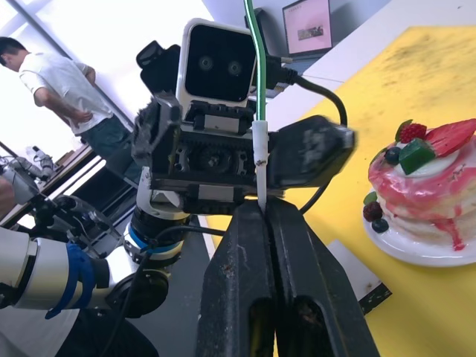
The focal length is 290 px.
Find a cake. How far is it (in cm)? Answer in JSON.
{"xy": [422, 178], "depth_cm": 21.2}
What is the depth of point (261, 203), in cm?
8.7
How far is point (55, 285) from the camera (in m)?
0.273
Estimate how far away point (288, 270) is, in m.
0.062
